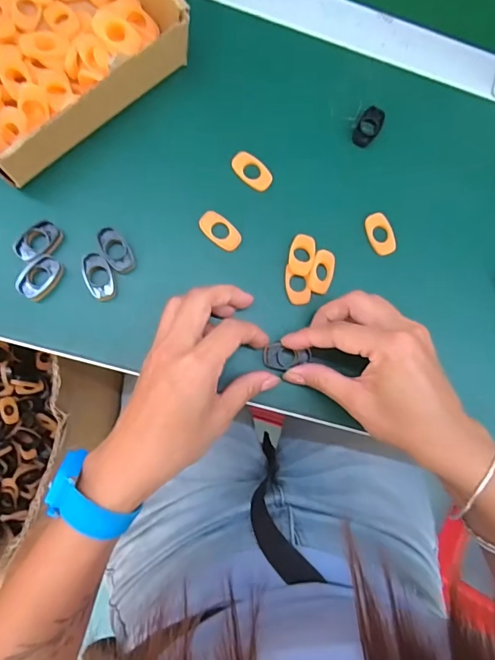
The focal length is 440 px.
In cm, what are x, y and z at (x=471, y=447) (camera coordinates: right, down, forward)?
(14.0, 7.4, 27.5)

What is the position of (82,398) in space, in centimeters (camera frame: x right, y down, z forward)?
(-15.7, 6.6, 42.2)

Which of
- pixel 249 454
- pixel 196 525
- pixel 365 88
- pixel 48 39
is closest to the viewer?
pixel 48 39

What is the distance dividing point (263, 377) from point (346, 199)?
174mm

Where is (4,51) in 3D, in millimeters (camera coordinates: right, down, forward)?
(-167, -192, 304)

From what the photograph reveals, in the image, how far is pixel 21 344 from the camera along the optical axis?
0.995 ft

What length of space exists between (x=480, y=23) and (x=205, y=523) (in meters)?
0.760

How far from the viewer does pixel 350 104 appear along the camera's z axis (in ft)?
1.157

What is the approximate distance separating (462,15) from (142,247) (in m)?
0.630

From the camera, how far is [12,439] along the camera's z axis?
0.555 m

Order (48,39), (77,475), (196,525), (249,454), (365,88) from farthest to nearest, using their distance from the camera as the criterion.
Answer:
(249,454) > (196,525) > (365,88) > (48,39) > (77,475)

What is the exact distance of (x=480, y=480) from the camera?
10.75 inches

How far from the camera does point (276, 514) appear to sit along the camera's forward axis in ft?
1.406

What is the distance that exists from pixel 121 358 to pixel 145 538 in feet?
0.728

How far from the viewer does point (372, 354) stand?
10.64 inches

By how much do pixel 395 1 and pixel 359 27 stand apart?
402 millimetres

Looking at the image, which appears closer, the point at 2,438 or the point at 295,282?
the point at 295,282

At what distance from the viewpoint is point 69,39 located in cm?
31.0

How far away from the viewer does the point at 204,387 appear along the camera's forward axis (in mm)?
262

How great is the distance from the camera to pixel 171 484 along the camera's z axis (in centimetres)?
45.1

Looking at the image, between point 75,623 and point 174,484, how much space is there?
0.179 meters

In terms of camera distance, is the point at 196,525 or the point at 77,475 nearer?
the point at 77,475

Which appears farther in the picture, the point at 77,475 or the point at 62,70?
the point at 62,70
